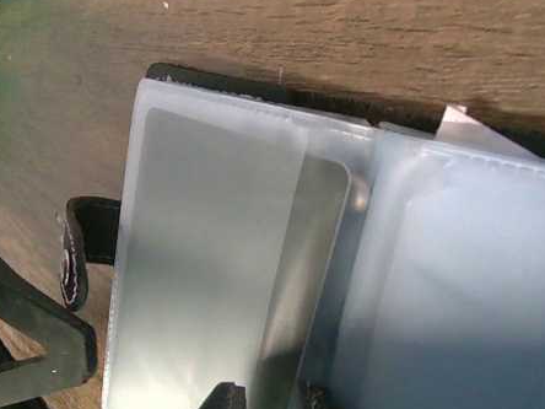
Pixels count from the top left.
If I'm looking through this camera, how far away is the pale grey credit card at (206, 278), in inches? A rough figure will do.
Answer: 4 inches.
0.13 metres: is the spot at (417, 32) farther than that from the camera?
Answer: No.
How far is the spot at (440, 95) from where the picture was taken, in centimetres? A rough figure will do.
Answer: 8 centimetres.
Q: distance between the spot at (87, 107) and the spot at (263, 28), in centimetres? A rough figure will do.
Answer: 9 centimetres.
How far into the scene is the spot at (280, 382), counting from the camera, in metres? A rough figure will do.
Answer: 0.09 metres.
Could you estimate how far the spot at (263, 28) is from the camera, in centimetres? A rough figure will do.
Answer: 11 centimetres.
